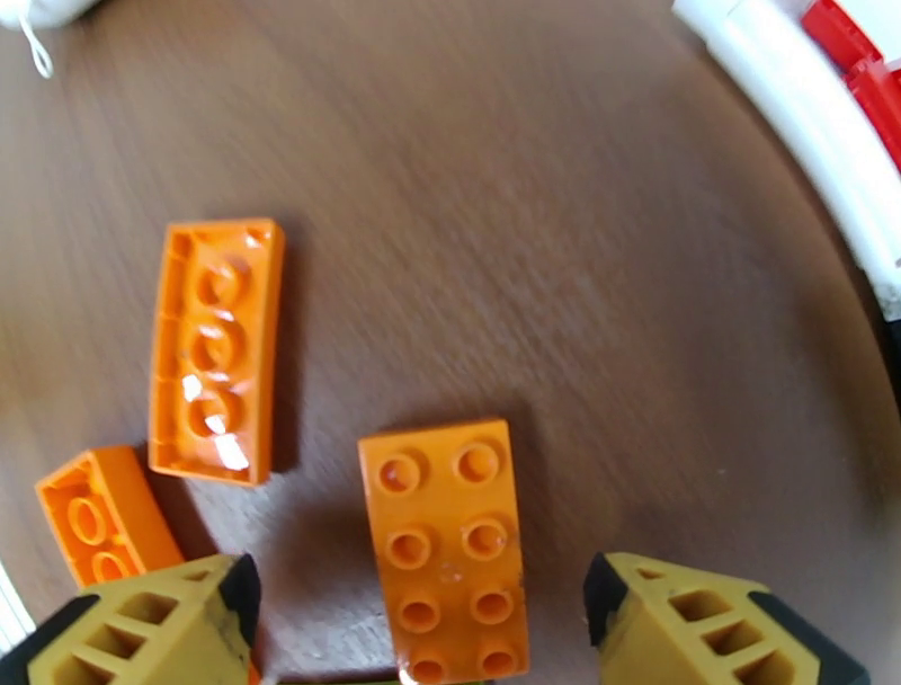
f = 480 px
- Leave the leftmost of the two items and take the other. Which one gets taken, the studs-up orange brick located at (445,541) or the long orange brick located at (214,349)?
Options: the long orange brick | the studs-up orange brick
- the studs-up orange brick
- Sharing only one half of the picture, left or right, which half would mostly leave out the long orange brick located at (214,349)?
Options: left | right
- right
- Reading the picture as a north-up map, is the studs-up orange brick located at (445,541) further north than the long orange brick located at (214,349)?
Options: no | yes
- no
